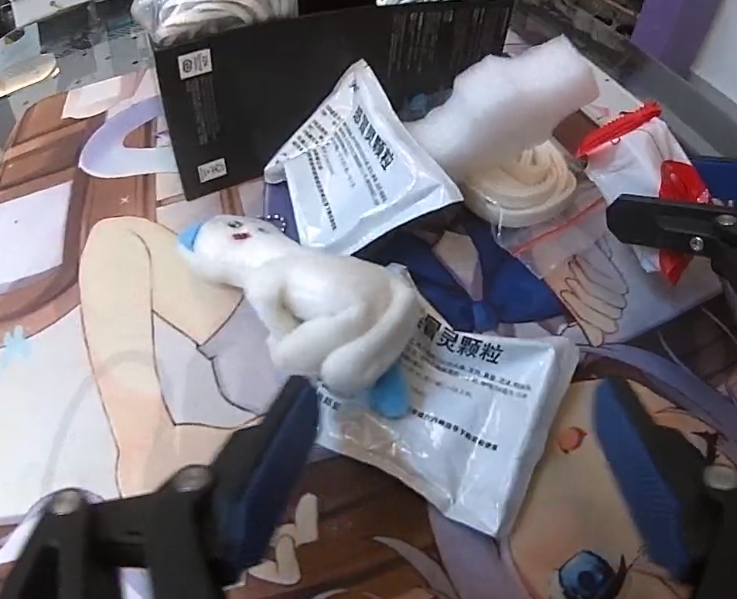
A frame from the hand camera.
### How far is point (697, 25) from me, looking through this camera?
105.5 cm

### Okay, how far behind point (331, 533) does point (151, 351) sit?
3.4 cm

### Along the viewing direction, how far away is point (653, 357)?
16.2 cm

### Measure point (175, 127) to point (697, 25), straight line.
162.7 cm

### Less than 8 cm from the camera: is that where point (91, 376) is? Reply YES or NO.
NO

